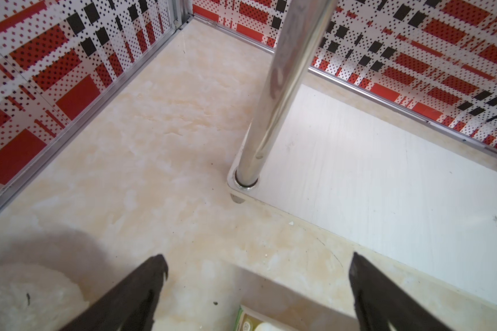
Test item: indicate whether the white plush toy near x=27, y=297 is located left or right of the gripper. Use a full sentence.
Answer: Measured against the claw, the white plush toy near x=27, y=297 lies left.
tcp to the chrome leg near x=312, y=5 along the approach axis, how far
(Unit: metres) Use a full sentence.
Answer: Ignoring sideways offset, the chrome leg near x=312, y=5 is ahead of the fingertips along the tool axis by 0.02 metres.
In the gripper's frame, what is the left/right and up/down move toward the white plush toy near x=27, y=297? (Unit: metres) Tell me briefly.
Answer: Shift 0.17 metres left and 0.07 metres down.
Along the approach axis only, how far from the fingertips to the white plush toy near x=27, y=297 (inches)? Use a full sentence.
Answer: Projected onto the approach axis, the distance from the fingertips to the white plush toy near x=27, y=297 comes to 1 inch.
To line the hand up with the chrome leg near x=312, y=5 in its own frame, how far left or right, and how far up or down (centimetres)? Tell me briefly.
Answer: The gripper should go 2 centimetres right and 10 centimetres up.
